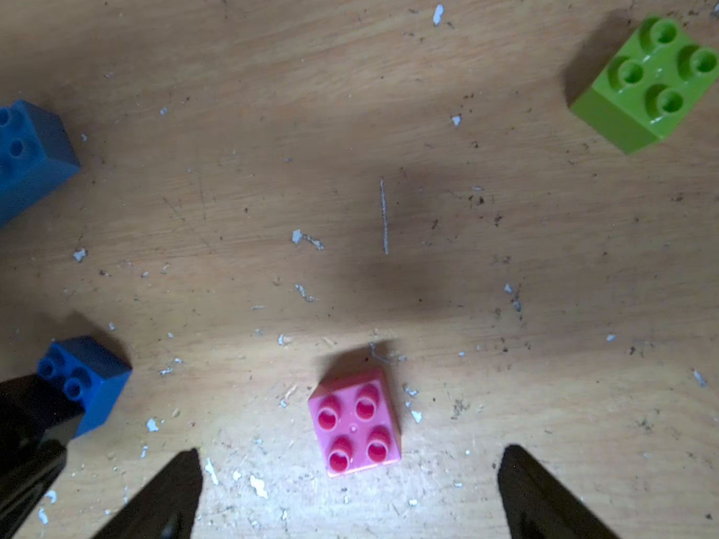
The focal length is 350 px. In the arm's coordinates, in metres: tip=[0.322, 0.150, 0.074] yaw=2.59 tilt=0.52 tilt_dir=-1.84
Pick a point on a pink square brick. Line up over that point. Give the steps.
Pink square brick: at (353, 415)
Going straight down, the gripper lands at: (358, 409)
Gap right in the picture ~ -0.002 m
Gap up in the picture ~ -0.004 m
Picture right, in the arm's axes = (cos(yaw), sin(yaw)) = (cos(2.59), sin(2.59)) = (-0.852, 0.524)
Picture up, in the arm's axes = (-sin(yaw), cos(yaw)) = (-0.524, -0.852)
Move = gap right * picture right + gap up * picture up = -0.002 * (-0.852, 0.524) + (-0.004) * (-0.524, -0.852) = (0.004, 0.002) m
Goal = tip + move = (0.322, 0.150) + (0.004, 0.002) = (0.326, 0.152) m
Distance to move = sqrt(0.004**2 + 0.002**2) = 0.004 m
Lined up before the move (within 0.02 m)? 0.004 < 0.02, so yes
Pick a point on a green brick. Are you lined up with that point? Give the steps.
Green brick: at (660, 72)
Going straight down, the gripper lands at: (358, 409)
Gap right in the picture ~ 0.108 m
Gap up in the picture ~ 0.118 m
Picture right, in the arm's axes = (cos(yaw), sin(yaw)) = (cos(2.59), sin(2.59)) = (-0.852, 0.524)
Picture up, in the arm's axes = (-sin(yaw), cos(yaw)) = (-0.524, -0.852)
Move = gap right * picture right + gap up * picture up = 0.108 * (-0.852, 0.524) + 0.118 * (-0.524, -0.852) = (-0.154, -0.044) m
Goal = tip + move = (0.322, 0.150) + (-0.154, -0.044) = (0.168, 0.106) m
Distance to move = sqrt((-0.154)**2 + (-0.044)**2) = 0.160 m
Lined up (within 0.02 m)? 0.160 >= 0.02, so no
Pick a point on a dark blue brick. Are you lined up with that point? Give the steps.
Dark blue brick: at (15, 158)
Going straight down, the gripper lands at: (358, 409)
Gap right in the picture ~ -0.161 m
Gap up in the picture ~ 0.099 m
Picture right, in the arm's axes = (cos(yaw), sin(yaw)) = (cos(2.59), sin(2.59)) = (-0.852, 0.524)
Picture up, in the arm's axes = (-sin(yaw), cos(yaw)) = (-0.524, -0.852)
Move = gap right * picture right + gap up * picture up = -0.161 * (-0.852, 0.524) + 0.099 * (-0.524, -0.852) = (0.085, -0.169) m
Goal = tip + move = (0.322, 0.150) + (0.085, -0.169) = (0.407, -0.019) m
Distance to move = sqrt(0.085**2 + (-0.169)**2) = 0.189 m
Lined up (within 0.02 m)? 0.189 >= 0.02, so no
